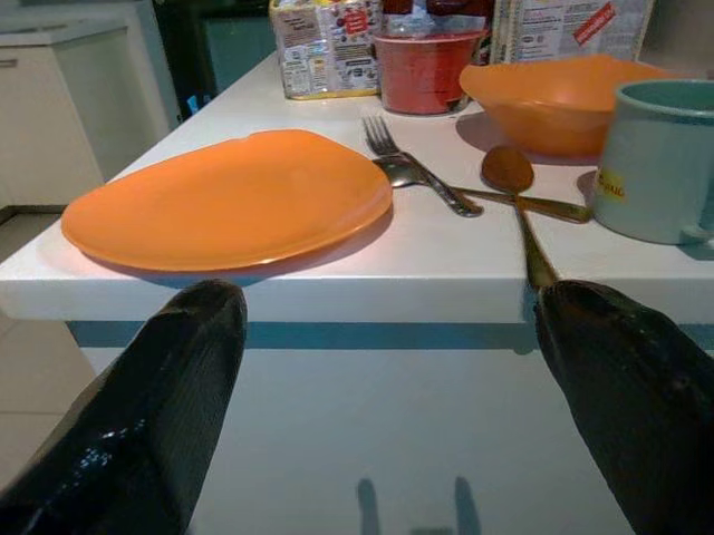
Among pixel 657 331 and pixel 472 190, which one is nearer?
pixel 657 331

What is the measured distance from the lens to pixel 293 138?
0.42 m

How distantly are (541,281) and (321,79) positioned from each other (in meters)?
0.45

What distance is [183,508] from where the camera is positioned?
0.228ft

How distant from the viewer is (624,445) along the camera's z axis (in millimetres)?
73

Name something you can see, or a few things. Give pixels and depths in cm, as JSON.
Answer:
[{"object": "plate", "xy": [229, 201], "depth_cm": 33.9}]

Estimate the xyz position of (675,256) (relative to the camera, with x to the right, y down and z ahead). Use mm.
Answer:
(181, -3, 258)

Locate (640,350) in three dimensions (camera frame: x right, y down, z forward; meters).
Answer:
(0.043, 0.013, 0.068)

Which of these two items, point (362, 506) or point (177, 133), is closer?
point (362, 506)

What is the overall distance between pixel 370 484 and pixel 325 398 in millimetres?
120

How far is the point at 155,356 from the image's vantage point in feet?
0.21

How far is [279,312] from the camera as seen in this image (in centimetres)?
26.7

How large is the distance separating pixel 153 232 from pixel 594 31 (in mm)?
476

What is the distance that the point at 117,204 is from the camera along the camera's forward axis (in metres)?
0.33

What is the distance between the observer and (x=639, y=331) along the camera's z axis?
7.1 centimetres

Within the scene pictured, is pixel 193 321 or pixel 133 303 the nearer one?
pixel 193 321

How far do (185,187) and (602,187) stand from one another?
30.0 cm

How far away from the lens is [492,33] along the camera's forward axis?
21.07 inches
